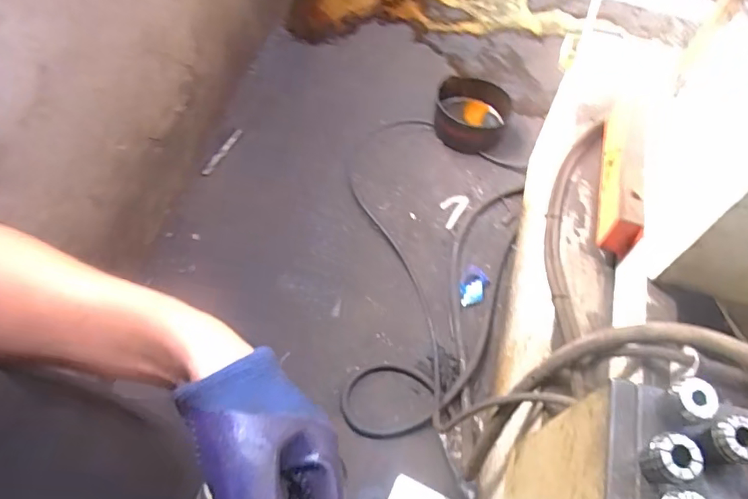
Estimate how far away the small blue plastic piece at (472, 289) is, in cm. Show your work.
Edge pixels: (479, 268), (466, 308)
Actual span ≈ 12.7 cm
Apparent span = √((479 − 466)² + (308 − 268)²) = 42 px
Focal length ≈ 510 px
Distance from the camera = focal length × actual span / apparent span = 510 × 12.7 / 42 = 154.2 cm
